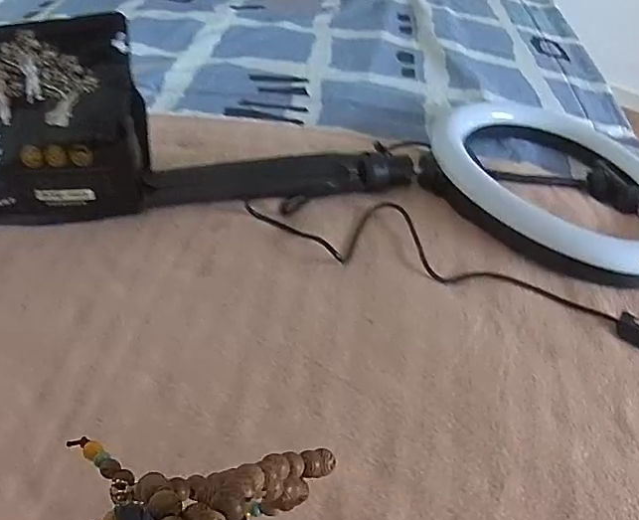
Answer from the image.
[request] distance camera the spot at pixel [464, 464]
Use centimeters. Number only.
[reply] 30.9
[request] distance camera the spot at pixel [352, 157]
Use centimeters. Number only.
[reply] 47.8
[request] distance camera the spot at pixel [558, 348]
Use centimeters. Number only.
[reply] 38.2
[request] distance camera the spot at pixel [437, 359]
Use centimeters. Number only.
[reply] 36.4
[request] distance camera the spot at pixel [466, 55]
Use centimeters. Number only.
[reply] 78.6
